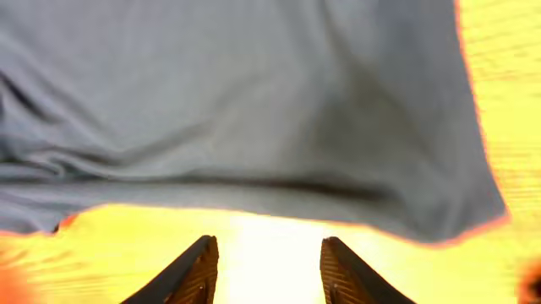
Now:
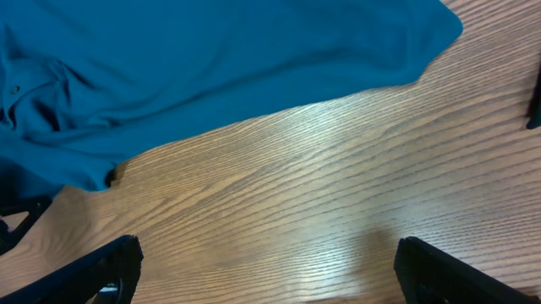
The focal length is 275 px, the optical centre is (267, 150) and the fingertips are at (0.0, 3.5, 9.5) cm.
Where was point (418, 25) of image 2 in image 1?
[461, 197]
